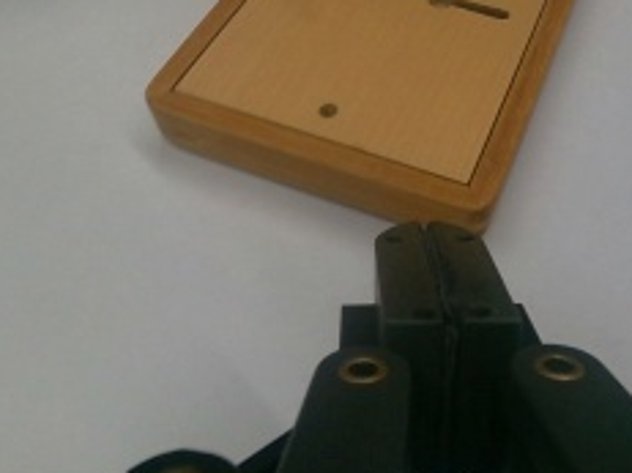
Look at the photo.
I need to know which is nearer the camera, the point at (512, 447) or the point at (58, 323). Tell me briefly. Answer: The point at (512, 447), by the look of it.
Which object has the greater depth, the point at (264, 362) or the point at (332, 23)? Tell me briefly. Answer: The point at (332, 23), it's more distant.
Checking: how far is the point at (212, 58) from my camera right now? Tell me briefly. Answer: That's 21 centimetres.
